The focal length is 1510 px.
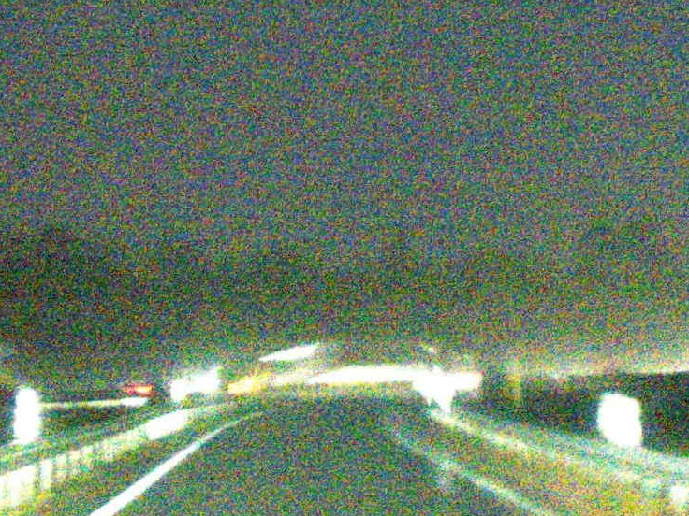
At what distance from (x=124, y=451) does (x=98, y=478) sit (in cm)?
506

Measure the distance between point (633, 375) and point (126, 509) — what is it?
640 centimetres

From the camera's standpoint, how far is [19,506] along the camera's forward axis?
1731cm

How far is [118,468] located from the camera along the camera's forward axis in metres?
25.8

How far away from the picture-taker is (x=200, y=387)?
4214 cm

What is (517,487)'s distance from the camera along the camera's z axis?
2232 centimetres

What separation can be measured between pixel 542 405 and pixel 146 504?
44.1 m

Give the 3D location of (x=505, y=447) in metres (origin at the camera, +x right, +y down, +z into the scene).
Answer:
(3.21, 3.63, 30.14)

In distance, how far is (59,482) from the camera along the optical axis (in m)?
20.8

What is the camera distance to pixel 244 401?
6225 cm

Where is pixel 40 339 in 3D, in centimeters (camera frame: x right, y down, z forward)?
(-367, 95, 1823)

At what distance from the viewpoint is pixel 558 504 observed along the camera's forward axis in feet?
62.5

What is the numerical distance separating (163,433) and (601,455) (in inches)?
769

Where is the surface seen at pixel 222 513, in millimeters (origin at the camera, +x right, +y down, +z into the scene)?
(-1426, 2853, 17515)

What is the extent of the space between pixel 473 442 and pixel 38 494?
1414 cm

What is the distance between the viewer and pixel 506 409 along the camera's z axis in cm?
5273

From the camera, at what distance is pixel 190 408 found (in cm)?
4200
